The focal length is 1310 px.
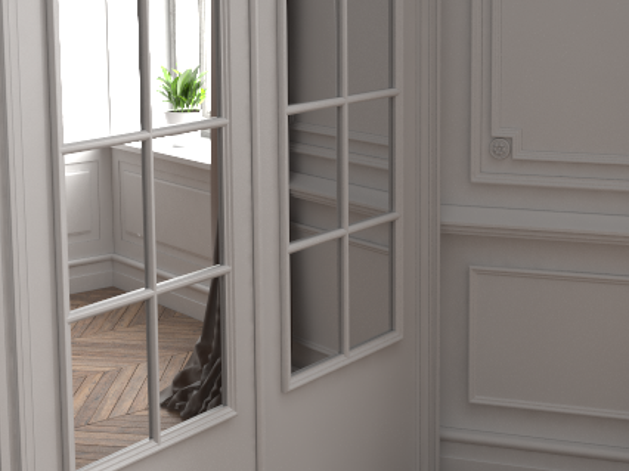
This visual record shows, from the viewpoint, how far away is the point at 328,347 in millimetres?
3330

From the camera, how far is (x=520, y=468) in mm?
3790

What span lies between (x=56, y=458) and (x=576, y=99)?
1.73 meters

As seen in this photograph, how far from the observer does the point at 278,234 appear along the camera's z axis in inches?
122

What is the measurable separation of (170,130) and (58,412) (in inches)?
24.0

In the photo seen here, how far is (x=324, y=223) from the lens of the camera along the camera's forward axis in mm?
3248

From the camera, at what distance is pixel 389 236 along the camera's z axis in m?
3.50

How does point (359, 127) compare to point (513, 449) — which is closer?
point (359, 127)

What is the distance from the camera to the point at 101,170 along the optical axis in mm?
2609

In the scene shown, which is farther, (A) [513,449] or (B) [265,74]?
(A) [513,449]

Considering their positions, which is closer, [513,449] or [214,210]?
[214,210]

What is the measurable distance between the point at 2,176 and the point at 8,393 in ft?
1.33

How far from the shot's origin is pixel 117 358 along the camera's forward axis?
2719mm

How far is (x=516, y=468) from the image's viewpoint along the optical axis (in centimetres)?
379

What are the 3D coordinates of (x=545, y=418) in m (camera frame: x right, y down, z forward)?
(0.66, 0.52, 3.77)

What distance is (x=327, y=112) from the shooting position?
320 centimetres

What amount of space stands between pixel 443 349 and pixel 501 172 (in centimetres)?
56

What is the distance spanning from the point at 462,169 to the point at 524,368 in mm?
595

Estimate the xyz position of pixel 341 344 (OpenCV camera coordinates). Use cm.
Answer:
(7, 28, 337)

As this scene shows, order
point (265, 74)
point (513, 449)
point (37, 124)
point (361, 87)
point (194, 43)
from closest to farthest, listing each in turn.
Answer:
1. point (37, 124)
2. point (194, 43)
3. point (265, 74)
4. point (361, 87)
5. point (513, 449)

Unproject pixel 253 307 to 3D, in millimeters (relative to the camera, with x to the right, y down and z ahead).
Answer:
(-141, 165, 3056)

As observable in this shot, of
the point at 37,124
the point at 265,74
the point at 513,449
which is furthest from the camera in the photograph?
the point at 513,449

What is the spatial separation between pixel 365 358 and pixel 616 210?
2.63 ft
